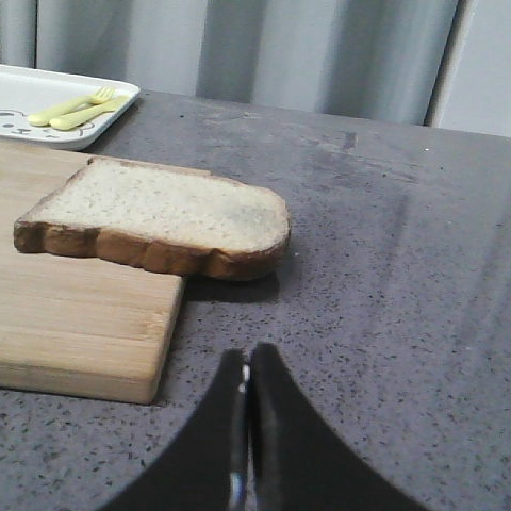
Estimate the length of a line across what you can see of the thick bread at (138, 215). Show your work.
Actual size ≈ 13.8 cm
Edges: (40, 201), (287, 238)
Size in the image = √((287 − 40)² + (238 − 201)²) = 250 px
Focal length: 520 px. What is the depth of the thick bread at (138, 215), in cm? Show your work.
Distance from the camera = focal length × actual size ÷ size in the image = 520 × 13.8 ÷ 250 = 28.7 cm
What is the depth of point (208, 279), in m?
0.305
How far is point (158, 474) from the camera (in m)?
0.070
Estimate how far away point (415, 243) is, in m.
0.381
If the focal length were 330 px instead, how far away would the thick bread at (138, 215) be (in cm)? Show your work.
Distance from the camera = focal length × actual size ÷ size in the image = 330 × 13.8 ÷ 250 = 18.2 cm
